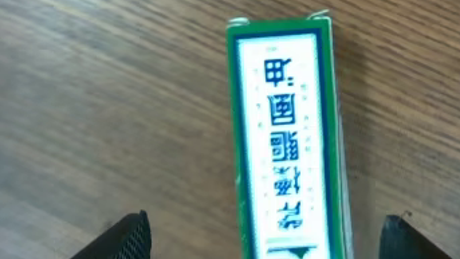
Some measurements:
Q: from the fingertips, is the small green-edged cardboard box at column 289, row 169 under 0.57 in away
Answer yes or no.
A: no
